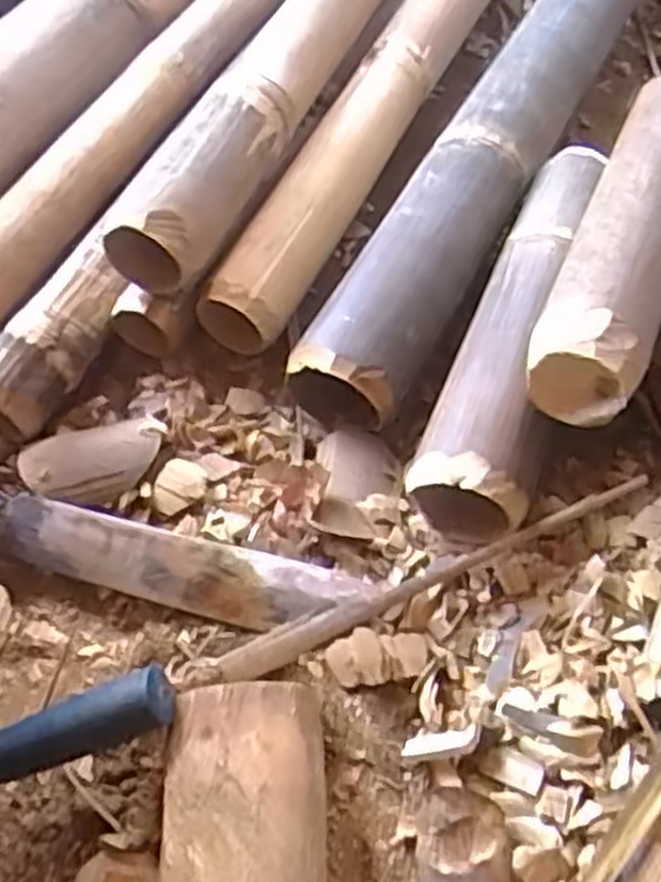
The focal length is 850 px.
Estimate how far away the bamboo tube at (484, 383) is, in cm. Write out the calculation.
Endpoints: (605, 157), (443, 537)
Actual span ≈ 24.8 cm
Span in pixels = sqrt((605 - 443)^2 + (537 - 157)^2) = 413 px
Depth = focal length * actual span / span in pixels = 850 * 24.8 / 413 = 51.0 cm
